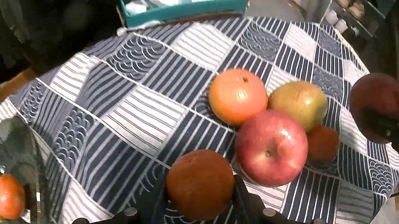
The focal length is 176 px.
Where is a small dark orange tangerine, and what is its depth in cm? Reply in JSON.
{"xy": [200, 184], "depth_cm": 9.7}
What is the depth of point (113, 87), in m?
0.201
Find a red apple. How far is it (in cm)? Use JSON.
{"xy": [271, 147], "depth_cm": 13.5}
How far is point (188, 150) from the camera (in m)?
0.189
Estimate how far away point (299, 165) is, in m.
0.132
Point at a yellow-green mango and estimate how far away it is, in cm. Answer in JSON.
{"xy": [300, 103], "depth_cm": 16.3}
